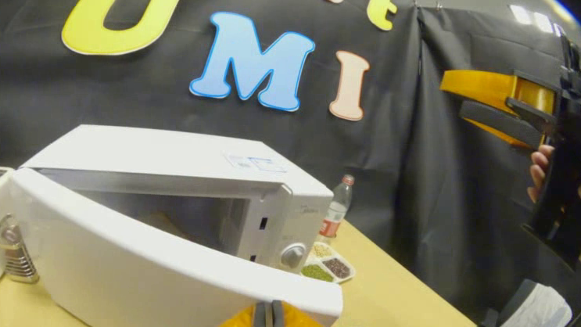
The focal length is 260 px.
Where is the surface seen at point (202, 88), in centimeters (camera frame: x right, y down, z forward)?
(-24.2, -25.2, 65.7)

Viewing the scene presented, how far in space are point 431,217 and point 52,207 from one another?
1153 mm

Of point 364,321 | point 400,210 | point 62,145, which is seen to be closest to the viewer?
point 62,145

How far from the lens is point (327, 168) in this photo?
953 millimetres

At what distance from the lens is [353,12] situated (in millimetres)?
842

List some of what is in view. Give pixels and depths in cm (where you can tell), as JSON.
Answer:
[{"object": "half-open microwave door", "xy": [153, 274], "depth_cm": 12.8}, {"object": "white sectioned dish", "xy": [328, 268], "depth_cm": 56.4}, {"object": "bottle", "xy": [336, 210], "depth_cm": 66.4}, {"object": "metal rack", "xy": [15, 262]}]

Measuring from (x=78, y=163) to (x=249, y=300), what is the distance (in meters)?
0.268

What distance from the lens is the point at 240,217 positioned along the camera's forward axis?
385 millimetres

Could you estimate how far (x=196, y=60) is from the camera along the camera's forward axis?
2.028 ft

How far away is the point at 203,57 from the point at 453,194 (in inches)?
42.42

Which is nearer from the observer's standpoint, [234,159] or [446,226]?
[234,159]

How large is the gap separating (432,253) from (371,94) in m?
0.824

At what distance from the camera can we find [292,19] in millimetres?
726

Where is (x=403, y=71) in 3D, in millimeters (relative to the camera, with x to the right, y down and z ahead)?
(545, -509, 1038)

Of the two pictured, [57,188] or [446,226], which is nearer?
[57,188]

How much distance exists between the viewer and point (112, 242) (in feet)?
0.409

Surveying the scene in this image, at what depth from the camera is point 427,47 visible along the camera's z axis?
3.291 ft

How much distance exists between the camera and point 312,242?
0.410 m
